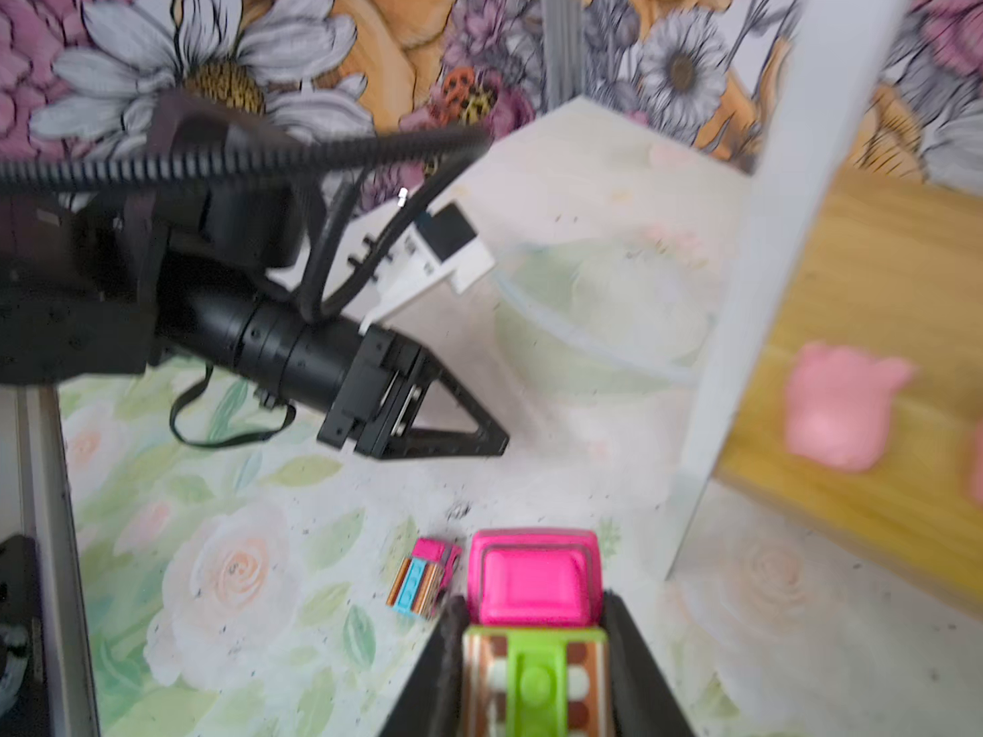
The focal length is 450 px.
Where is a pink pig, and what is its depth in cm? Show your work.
Pixel: (839, 391)
Opposite edges: (819, 462), (860, 350)
Size in pixels = √((860 - 819)² + (462 - 350)²) = 119 px
True size ≈ 3.9 cm
Depth = focal length · true size / size in pixels = 450 · 3.9 / 119 = 14.7 cm
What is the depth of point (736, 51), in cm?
48.1
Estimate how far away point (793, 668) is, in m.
0.262
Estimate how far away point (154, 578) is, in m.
0.329
